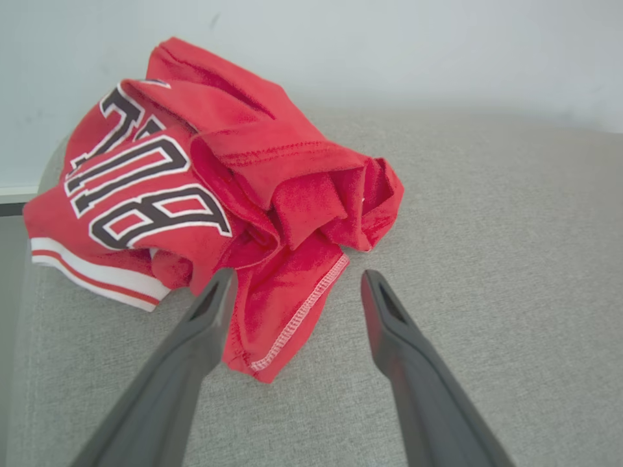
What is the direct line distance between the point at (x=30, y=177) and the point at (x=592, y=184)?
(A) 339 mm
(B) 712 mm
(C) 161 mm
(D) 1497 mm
B
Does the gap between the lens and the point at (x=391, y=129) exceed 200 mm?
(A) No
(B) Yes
B
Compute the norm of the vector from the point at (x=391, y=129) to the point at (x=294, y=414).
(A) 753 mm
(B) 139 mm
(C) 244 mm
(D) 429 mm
C
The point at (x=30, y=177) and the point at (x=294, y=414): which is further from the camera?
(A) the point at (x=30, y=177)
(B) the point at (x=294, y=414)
A
